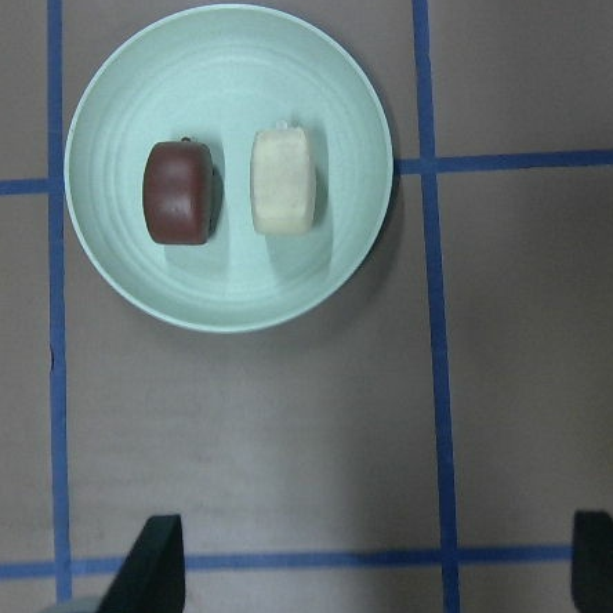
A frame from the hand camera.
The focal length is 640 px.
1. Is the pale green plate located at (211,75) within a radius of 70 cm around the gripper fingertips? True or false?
True
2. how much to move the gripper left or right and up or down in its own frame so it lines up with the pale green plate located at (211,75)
8.5 cm left, then 17.5 cm up
